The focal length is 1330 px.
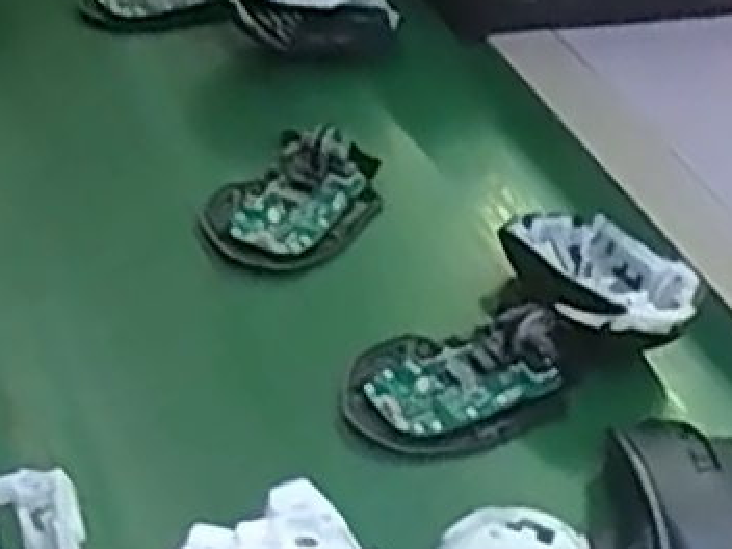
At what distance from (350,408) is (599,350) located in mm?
121

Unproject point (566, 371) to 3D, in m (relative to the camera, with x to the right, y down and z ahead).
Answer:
(0.092, 0.044, 0.604)

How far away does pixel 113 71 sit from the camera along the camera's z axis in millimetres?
820

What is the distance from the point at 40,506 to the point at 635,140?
0.48m

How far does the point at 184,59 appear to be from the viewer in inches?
32.39

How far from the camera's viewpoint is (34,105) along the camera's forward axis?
796 mm

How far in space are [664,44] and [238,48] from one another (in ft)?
0.93

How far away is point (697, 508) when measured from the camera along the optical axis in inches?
19.89

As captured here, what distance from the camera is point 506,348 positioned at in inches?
23.53

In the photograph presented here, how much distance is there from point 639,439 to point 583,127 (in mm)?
350

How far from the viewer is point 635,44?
88.2cm

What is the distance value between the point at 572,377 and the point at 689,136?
0.29 m

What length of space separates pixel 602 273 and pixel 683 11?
336 millimetres

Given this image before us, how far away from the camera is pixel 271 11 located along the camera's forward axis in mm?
796

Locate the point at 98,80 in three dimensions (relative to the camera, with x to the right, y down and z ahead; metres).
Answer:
(-0.162, -0.118, 0.814)

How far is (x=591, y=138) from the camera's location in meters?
0.84

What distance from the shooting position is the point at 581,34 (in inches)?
34.37

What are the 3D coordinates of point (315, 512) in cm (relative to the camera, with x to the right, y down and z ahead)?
(-1.7, 8.0, 44.5)
